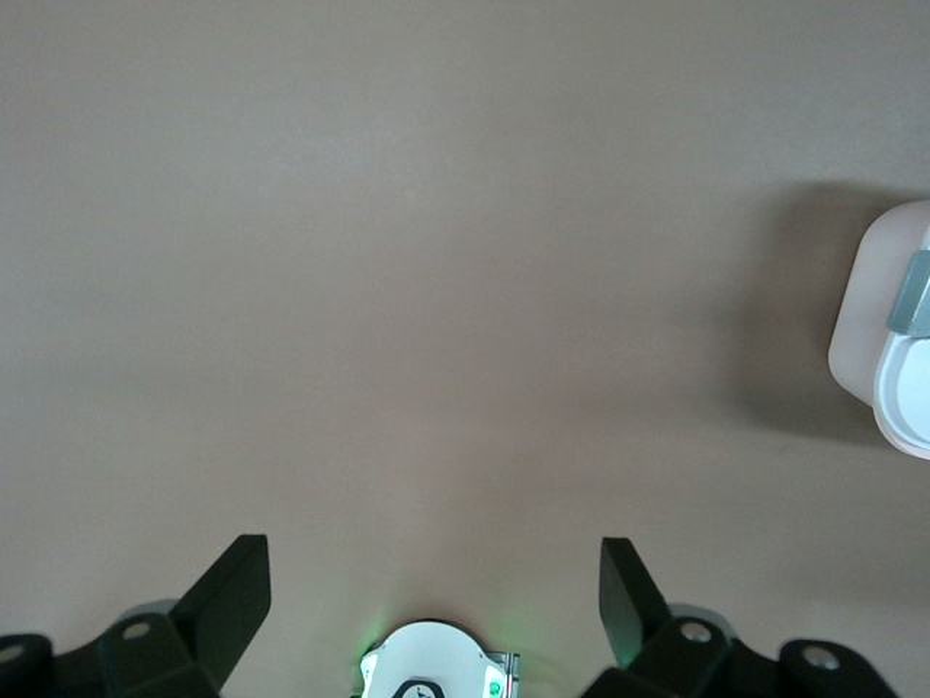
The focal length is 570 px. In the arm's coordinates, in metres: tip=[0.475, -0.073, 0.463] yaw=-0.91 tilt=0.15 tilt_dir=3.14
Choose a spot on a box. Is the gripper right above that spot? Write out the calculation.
Box: pixel (890, 343)
Where the gripper would land: (498, 324)
Gap right in the image: about 0.315 m
Gap up in the image: about 0.006 m (measured parallel to the ground, though from here the point appears below the landing spot)
Image right, in the arm's axes = (cos(yaw), sin(yaw)) = (cos(-0.91), sin(-0.91)) = (0.614, -0.790)
Image up, in the arm's axes = (-sin(yaw), cos(yaw)) = (0.790, 0.614)
Move = gap right * image right + gap up * image up = 0.315 * (0.614, -0.790) + 0.006 * (0.790, 0.614) = (0.198, -0.245) m
Goal = tip + move = (0.475, -0.073) + (0.198, -0.245) = (0.673, -0.318) m
Distance to move = sqrt(0.198^2 + (-0.245)^2) = 0.315 m
Lined up (within 0.02 m)? 0.315 >= 0.02, so no
